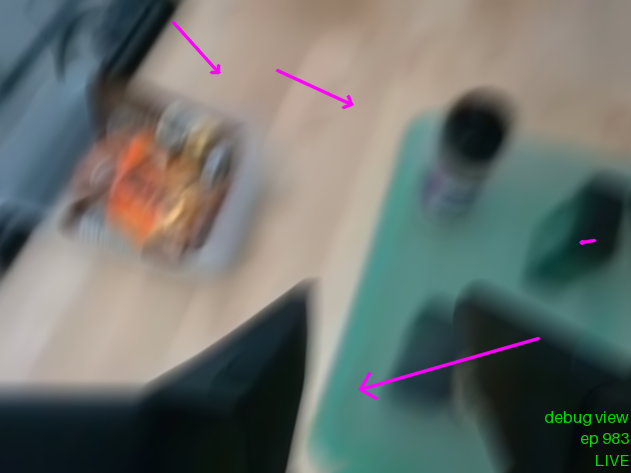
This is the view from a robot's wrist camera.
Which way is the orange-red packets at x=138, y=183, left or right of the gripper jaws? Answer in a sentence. It's left for the orange-red packets at x=138, y=183.
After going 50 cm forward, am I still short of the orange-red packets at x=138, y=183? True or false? False
